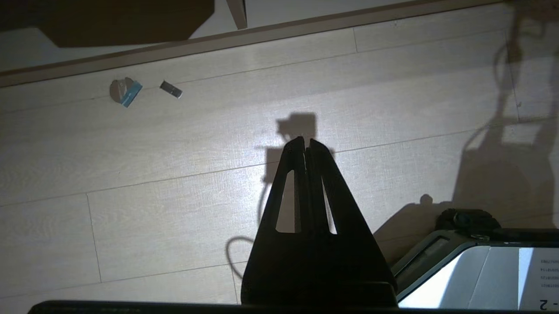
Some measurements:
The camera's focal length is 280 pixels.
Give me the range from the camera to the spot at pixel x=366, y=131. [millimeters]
590 mm

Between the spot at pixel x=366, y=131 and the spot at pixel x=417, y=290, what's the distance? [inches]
12.8 in

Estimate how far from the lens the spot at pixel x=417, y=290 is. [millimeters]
353 mm

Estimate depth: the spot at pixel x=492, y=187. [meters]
0.585 m

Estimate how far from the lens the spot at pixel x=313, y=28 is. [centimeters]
56.3 cm

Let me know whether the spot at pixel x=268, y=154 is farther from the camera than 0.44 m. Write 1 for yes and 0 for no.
1

